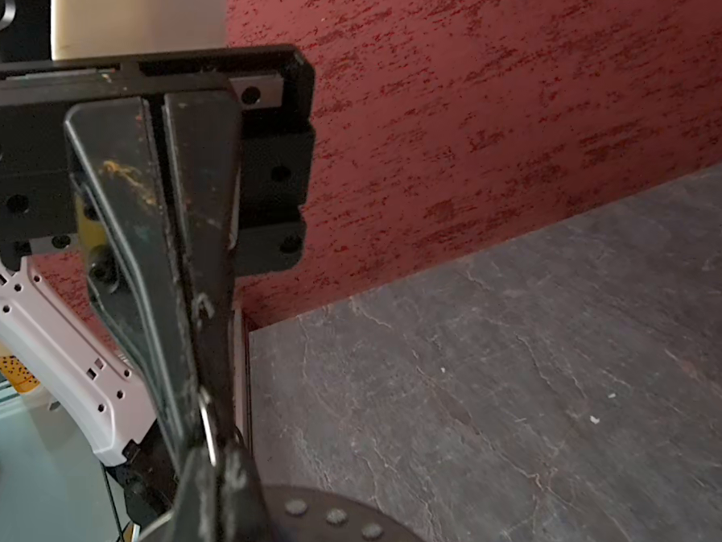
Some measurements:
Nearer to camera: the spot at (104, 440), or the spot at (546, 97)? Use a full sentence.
The nearer to the camera, of the spot at (104, 440) and the spot at (546, 97), is the spot at (104, 440).

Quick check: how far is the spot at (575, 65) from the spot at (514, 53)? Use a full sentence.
The estimated distance from the spot at (514, 53) to the spot at (575, 65) is 7.6 cm.

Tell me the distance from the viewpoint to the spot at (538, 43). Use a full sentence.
As far as I can tell, the spot at (538, 43) is 69.4 cm from the camera.

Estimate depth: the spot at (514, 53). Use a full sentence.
As far as I can tell, the spot at (514, 53) is 69.3 cm from the camera.

